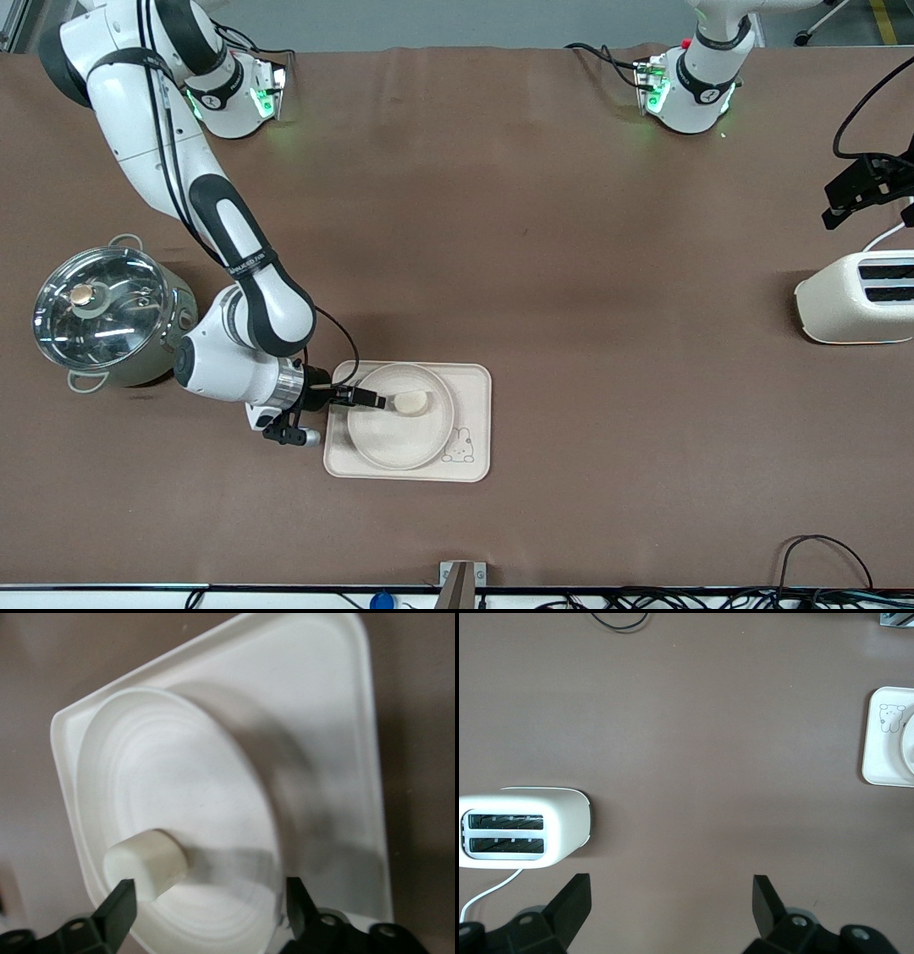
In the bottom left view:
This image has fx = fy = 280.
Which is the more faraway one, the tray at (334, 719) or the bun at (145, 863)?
the bun

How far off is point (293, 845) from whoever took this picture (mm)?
152 millimeters

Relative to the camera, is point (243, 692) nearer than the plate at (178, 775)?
yes

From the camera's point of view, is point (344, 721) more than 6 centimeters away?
yes

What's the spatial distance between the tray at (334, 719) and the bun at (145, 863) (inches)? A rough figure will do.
6 inches

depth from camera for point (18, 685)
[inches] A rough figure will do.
13 inches

